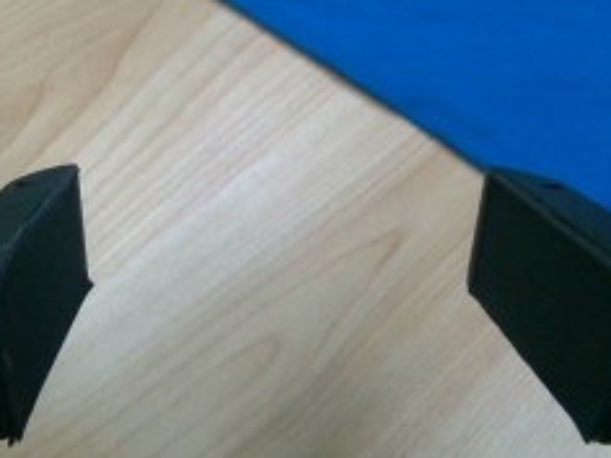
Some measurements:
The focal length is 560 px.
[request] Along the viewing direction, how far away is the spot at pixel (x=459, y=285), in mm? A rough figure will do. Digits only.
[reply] 166
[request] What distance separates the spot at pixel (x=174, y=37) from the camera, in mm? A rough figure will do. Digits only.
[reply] 210
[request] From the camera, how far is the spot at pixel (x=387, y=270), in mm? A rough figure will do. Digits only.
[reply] 168
